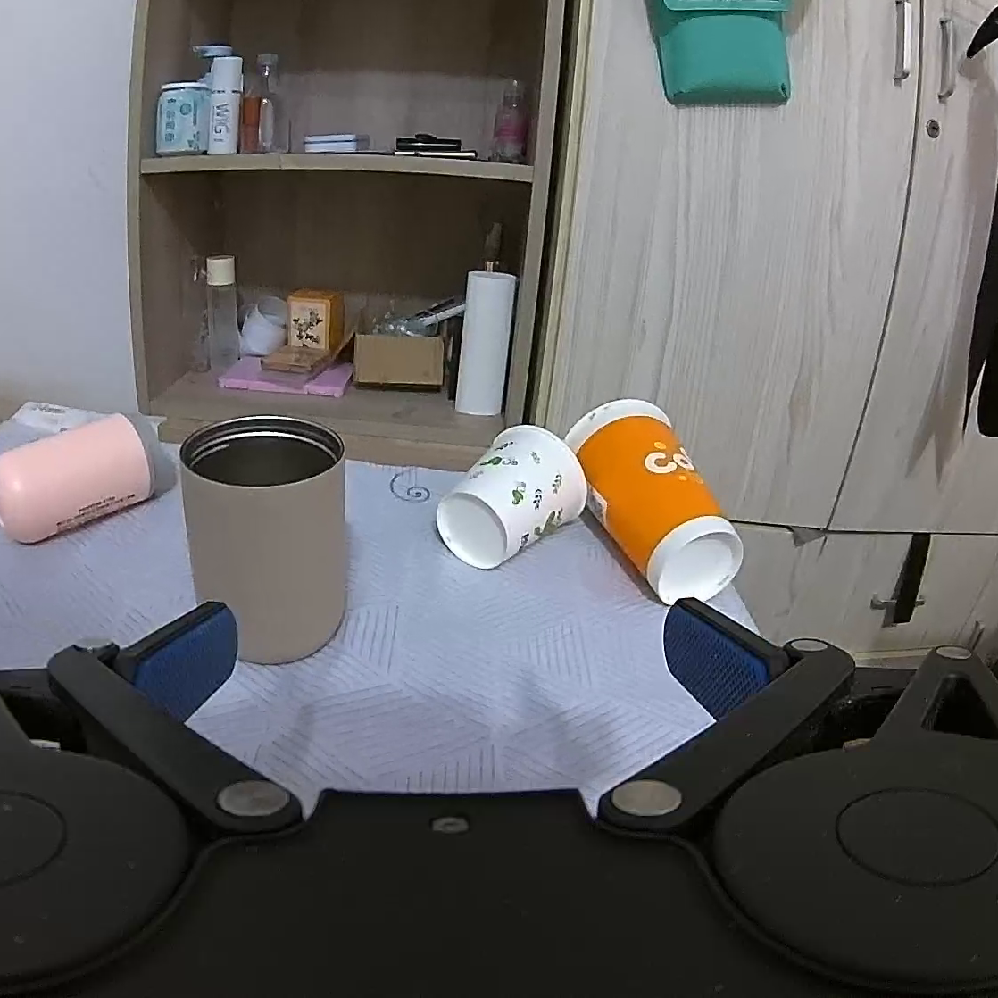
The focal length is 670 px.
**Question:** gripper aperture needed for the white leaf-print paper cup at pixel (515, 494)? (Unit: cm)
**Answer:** 6 cm.

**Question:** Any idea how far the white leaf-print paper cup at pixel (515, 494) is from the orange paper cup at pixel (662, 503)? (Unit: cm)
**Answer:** 9 cm.

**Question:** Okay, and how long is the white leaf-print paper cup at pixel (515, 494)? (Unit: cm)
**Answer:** 10 cm.

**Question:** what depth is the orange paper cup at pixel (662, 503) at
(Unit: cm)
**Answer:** 38 cm.

